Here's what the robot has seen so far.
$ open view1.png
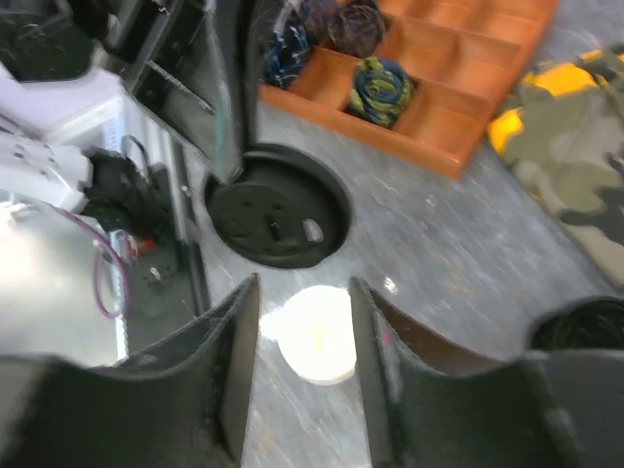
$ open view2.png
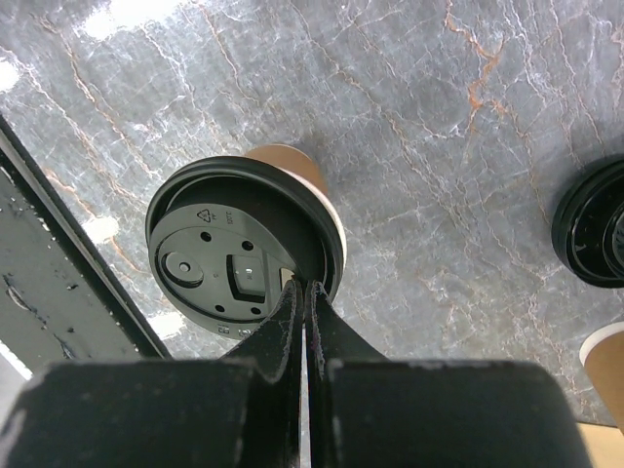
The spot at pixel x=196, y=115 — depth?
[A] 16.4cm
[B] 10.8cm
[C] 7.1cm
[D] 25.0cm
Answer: [D] 25.0cm
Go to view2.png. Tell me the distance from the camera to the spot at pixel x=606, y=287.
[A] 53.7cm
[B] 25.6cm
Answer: [B] 25.6cm
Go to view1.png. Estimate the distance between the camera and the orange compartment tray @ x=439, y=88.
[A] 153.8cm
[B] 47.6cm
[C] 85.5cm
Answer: [B] 47.6cm
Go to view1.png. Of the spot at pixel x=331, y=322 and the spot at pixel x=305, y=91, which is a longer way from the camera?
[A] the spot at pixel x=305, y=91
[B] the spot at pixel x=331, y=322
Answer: [A] the spot at pixel x=305, y=91
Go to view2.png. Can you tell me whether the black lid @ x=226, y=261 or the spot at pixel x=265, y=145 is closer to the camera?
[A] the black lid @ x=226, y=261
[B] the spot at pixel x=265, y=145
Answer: [A] the black lid @ x=226, y=261
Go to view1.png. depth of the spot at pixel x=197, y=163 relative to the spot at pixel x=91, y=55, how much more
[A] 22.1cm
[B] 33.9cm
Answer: [B] 33.9cm
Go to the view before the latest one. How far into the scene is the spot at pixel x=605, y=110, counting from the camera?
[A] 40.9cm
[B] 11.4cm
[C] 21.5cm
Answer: [A] 40.9cm
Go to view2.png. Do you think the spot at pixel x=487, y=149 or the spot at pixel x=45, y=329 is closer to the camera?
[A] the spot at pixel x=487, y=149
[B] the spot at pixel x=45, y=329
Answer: [A] the spot at pixel x=487, y=149
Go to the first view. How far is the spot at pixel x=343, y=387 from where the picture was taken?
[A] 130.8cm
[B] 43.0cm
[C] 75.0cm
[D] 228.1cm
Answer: [B] 43.0cm
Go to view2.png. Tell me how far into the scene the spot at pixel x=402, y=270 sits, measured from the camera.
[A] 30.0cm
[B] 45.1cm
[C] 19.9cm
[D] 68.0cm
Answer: [A] 30.0cm
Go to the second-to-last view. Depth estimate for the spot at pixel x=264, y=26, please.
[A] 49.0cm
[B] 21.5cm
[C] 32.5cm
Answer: [B] 21.5cm
